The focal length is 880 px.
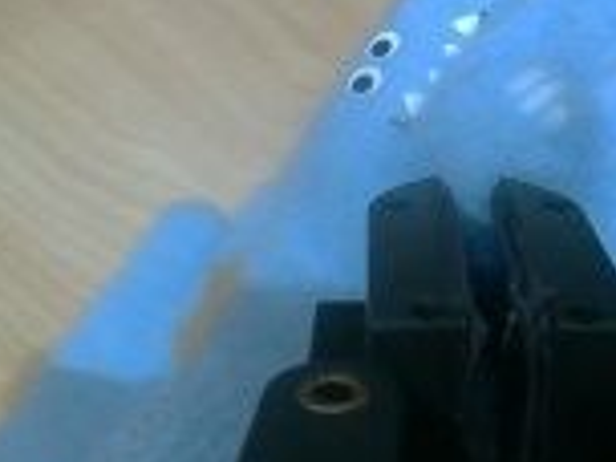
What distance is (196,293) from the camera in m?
0.246

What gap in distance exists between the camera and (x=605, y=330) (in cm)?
7.3

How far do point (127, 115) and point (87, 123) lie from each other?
13mm

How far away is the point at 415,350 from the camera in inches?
2.98

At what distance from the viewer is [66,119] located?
0.934 feet

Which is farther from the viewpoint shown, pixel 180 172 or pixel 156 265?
pixel 180 172

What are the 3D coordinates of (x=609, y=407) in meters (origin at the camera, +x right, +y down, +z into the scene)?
(0.026, 0.015, 0.074)

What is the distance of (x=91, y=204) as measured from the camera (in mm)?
268

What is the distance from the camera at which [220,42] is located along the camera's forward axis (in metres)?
0.299

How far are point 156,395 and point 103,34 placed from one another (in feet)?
0.453

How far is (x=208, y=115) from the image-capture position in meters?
0.284

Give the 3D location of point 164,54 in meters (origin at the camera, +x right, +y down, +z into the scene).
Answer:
(-0.047, -0.059, 0.297)

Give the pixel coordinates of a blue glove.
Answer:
(577, 139)

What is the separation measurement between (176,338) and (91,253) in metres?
0.041

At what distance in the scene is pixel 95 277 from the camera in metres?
0.255

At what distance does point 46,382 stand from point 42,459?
2.1cm
